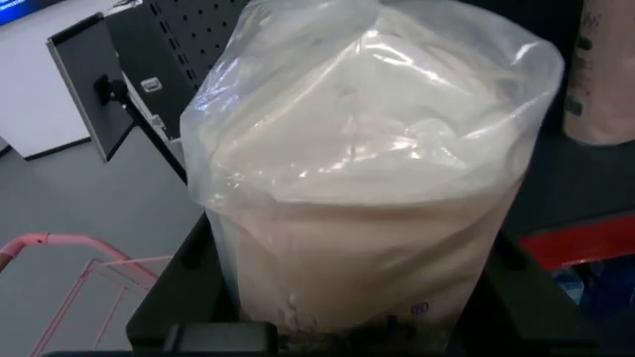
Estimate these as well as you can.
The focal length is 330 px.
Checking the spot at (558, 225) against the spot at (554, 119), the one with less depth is the spot at (558, 225).
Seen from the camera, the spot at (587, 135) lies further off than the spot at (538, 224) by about 5.2 centimeters.
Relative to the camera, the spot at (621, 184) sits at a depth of 34.9 centimeters.
